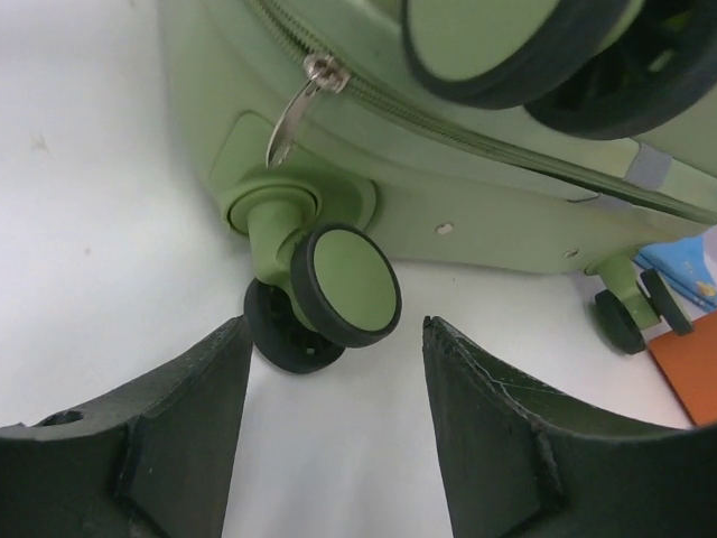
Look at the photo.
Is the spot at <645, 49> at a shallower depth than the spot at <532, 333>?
yep
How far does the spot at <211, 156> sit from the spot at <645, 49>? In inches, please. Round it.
6
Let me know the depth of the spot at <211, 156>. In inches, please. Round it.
8
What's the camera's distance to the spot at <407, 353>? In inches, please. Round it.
10
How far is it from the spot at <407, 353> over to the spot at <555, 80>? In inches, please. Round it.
8
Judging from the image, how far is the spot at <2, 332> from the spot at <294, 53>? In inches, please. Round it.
5
